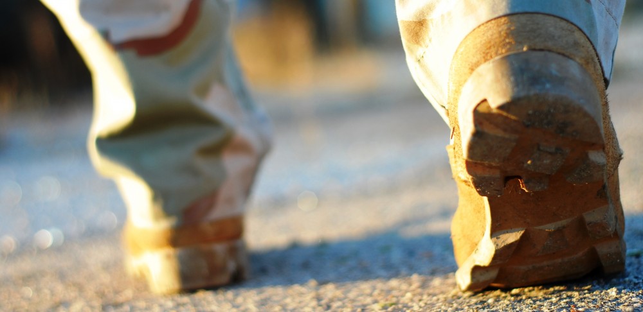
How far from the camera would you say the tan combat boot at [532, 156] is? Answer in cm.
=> 64.7cm.
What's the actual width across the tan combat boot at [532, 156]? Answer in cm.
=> 11.0cm.
